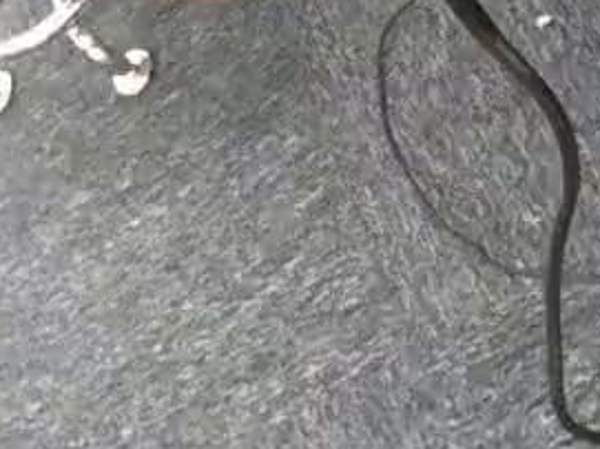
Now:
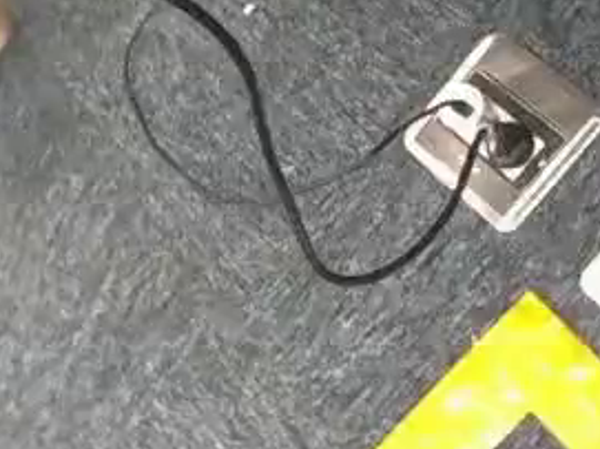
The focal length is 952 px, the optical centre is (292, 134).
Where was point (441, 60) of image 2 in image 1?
out of view
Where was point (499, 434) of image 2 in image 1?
out of view
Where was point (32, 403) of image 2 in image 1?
[179, 354]
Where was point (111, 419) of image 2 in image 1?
[255, 406]
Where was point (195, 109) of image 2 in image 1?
[446, 111]
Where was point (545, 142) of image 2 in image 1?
out of view
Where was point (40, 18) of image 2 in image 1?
out of view
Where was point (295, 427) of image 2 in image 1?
out of view
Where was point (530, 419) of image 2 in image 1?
out of view
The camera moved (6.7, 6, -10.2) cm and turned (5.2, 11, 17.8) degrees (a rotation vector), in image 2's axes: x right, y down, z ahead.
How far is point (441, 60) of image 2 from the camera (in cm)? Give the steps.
In image 1: out of view, so can't triangulate
Estimated depth ~ 77.7 cm
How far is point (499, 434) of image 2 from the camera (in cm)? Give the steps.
In image 1: out of view, so can't triangulate
Estimated depth ~ 68.3 cm
